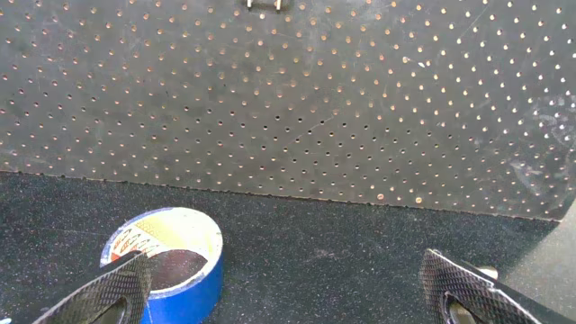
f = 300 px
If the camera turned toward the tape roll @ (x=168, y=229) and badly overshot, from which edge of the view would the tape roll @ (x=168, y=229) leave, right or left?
right
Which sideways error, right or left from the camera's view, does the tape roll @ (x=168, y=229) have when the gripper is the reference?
left
